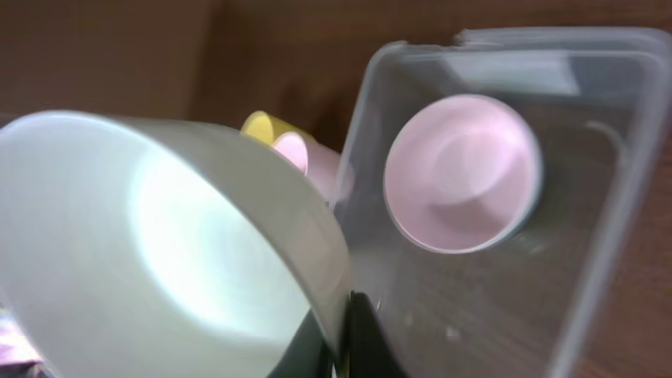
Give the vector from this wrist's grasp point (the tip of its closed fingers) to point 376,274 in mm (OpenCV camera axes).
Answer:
(47, 58, 270)

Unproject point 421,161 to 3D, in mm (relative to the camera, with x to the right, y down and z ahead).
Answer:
(73, -22, 280)

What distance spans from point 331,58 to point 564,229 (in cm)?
34.5

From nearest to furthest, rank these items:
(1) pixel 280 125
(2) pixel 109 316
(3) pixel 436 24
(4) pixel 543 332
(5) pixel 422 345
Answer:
(2) pixel 109 316, (4) pixel 543 332, (5) pixel 422 345, (3) pixel 436 24, (1) pixel 280 125

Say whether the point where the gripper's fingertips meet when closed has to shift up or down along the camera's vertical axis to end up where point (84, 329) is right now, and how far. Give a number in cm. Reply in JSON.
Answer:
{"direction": "down", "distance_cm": 1.9}

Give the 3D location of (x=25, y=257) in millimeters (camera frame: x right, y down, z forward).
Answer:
(-107, 24, 117)

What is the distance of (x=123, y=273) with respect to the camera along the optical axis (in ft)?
0.450

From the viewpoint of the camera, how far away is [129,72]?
77.9 cm

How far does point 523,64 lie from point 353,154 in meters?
0.135

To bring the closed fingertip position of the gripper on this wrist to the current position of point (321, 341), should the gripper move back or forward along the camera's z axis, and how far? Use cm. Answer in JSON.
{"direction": "back", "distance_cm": 2.7}

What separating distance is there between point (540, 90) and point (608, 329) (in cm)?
16.9

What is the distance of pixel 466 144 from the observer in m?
0.263

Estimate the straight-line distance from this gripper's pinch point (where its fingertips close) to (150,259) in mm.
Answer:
90

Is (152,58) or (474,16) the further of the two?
(152,58)

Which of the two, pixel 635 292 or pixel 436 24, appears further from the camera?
pixel 436 24

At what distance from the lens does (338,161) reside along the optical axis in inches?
15.28

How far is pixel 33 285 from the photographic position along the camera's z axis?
0.120 m

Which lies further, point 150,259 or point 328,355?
point 150,259

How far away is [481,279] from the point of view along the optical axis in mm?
286

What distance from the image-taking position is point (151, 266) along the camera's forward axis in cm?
14.3

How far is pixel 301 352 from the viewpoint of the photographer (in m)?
0.063

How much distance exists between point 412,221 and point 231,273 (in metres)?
0.174

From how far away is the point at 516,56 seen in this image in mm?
209

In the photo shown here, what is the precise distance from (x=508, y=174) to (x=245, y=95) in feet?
1.654

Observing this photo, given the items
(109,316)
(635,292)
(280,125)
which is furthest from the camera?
(280,125)

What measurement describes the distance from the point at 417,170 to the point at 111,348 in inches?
9.07

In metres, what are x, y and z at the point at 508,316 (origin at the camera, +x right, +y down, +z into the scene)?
(0.139, 0.102, 0.268)
